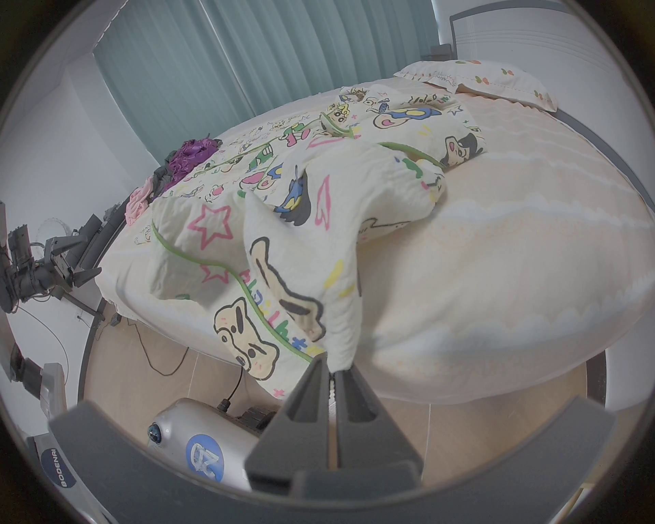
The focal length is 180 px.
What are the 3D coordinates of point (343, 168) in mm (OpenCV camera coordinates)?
(7, -40, 69)

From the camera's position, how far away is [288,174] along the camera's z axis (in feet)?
0.421

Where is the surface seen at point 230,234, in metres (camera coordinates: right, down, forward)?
(-0.052, -0.015, 0.087)

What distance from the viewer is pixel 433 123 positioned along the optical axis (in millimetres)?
99

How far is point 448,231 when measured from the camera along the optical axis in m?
0.085

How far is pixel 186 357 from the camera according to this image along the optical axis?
0.566m

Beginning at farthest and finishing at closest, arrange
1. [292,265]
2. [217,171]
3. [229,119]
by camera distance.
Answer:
[229,119]
[217,171]
[292,265]

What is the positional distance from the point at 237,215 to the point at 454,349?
126 millimetres

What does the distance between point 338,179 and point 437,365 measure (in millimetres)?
94

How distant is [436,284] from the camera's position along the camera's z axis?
0.075 metres

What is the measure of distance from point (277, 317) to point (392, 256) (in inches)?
2.74

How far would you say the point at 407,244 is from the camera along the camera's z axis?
0.088m

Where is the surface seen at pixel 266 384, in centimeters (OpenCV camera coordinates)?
(-3.7, 7.4, 9.1)

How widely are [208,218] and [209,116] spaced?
2059mm

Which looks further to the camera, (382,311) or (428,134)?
(428,134)

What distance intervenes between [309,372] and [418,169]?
0.106 m

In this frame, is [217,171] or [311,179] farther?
[217,171]

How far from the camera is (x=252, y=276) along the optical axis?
0.341 ft

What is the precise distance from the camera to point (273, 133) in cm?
32.1

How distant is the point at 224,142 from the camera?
2.092 feet

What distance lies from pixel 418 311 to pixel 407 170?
6.4 cm

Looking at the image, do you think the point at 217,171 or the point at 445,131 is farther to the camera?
the point at 217,171

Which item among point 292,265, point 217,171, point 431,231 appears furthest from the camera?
point 217,171
